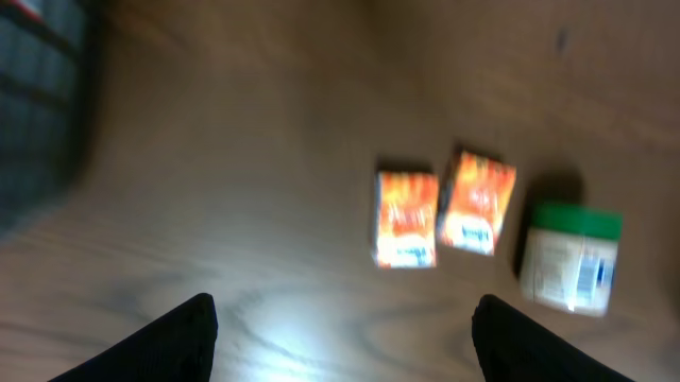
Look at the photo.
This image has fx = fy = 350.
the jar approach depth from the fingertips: 6.0 inches.
